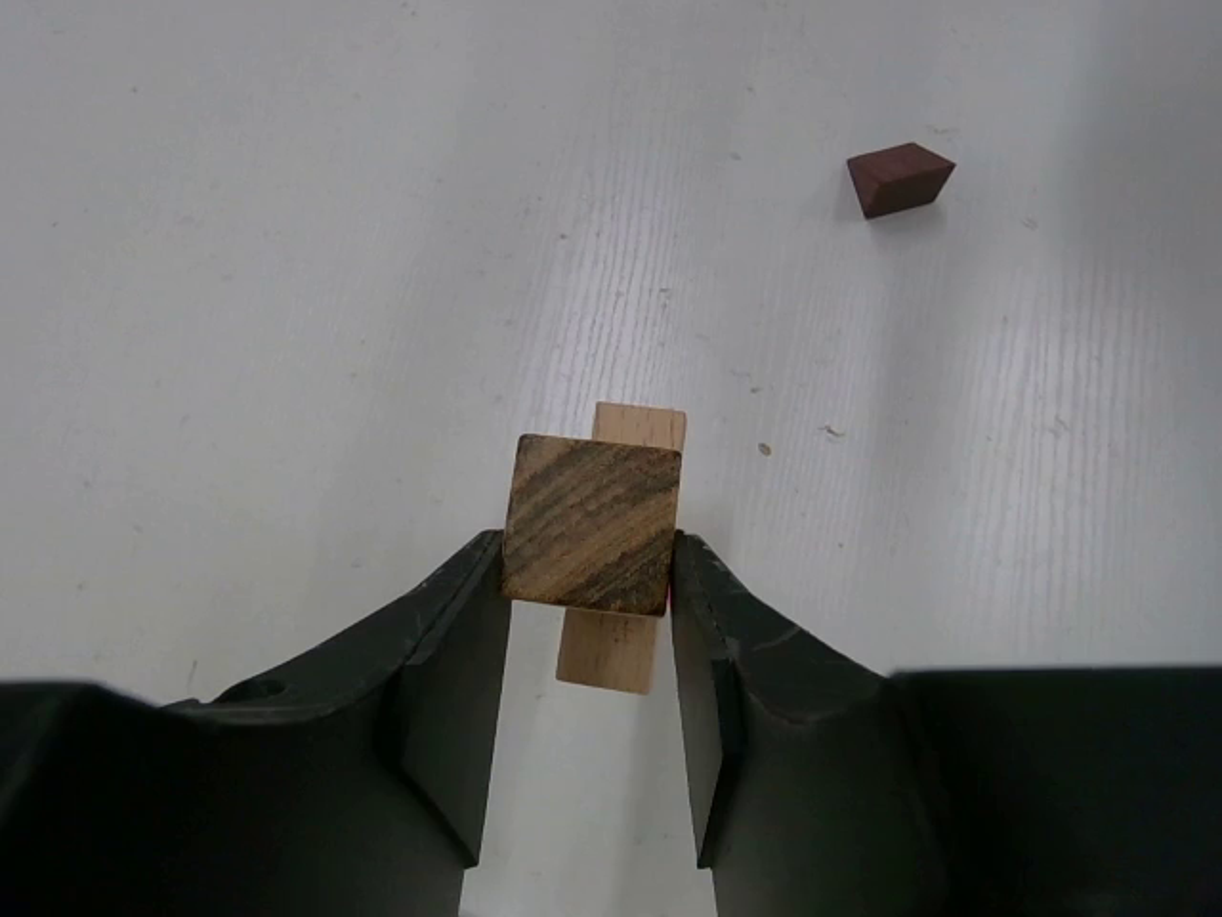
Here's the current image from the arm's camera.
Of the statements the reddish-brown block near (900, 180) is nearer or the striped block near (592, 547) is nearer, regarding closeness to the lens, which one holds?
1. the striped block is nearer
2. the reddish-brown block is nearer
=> 1
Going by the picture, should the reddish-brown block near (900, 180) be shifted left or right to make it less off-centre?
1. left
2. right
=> 1
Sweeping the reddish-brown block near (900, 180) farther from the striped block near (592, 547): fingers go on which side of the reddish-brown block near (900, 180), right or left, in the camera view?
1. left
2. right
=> 1
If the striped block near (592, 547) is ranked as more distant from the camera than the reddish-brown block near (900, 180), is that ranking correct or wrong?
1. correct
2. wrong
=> 2
